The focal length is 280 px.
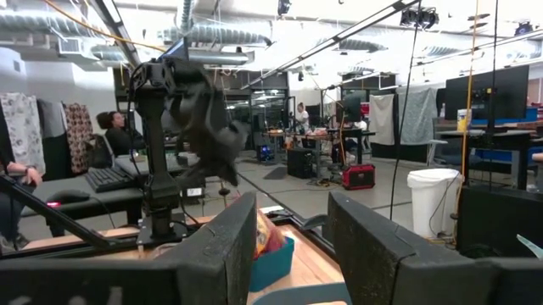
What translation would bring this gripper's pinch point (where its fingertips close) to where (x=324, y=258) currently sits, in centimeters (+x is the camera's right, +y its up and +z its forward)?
(11.5, -22.2, 51.7)

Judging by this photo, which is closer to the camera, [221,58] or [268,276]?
[268,276]

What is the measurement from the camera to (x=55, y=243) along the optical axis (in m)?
0.73

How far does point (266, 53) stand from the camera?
5.50 m

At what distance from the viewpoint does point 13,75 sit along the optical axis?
13.869 feet

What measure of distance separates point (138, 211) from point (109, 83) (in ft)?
15.81

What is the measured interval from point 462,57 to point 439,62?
0.43m

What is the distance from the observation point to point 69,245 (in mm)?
710

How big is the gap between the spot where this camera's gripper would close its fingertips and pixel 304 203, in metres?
3.45

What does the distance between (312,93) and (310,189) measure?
235.0 centimetres

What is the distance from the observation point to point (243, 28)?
14.865 feet

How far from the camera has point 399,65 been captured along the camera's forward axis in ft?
17.81

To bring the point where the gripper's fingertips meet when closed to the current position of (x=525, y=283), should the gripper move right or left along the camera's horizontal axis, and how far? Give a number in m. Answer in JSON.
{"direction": "right", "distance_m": 0.022}

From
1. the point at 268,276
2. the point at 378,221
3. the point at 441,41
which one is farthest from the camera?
the point at 441,41

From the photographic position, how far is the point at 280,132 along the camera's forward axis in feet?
17.98

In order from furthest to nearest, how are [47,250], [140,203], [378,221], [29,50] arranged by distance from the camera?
[29,50], [140,203], [47,250], [378,221]

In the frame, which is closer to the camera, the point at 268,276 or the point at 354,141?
the point at 268,276

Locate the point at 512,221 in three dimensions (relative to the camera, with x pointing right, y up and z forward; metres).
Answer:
(1.578, -0.440, 1.766)

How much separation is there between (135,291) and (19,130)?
457.5 centimetres

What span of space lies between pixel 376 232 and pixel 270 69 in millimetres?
5800

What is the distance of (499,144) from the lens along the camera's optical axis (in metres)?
2.27

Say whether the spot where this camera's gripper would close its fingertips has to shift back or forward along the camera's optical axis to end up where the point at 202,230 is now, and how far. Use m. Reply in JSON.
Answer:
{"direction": "back", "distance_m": 0.039}

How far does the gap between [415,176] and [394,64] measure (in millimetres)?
3839

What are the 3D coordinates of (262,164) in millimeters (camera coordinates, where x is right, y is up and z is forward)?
(-145, -231, 5845)

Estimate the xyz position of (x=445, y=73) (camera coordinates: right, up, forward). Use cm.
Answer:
(341.7, 156.3, 526.6)

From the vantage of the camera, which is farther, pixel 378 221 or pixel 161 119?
pixel 161 119

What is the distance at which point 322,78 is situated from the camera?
5.60 m
